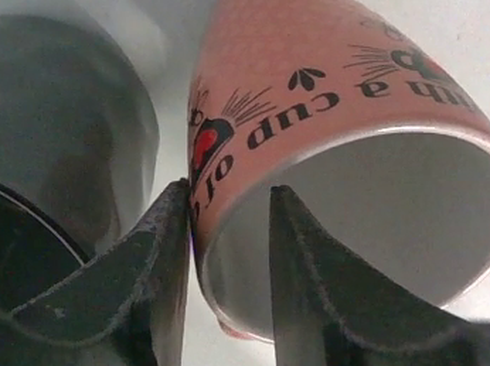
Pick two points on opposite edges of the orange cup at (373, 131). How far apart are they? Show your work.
True size ≈ 6.2 cm
Edges: (190, 169), (480, 110)
Size in the image = √((480 - 190)² + (169 - 110)²) = 296 px
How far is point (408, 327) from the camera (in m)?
0.069
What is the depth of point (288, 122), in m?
0.120
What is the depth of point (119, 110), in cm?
17.9
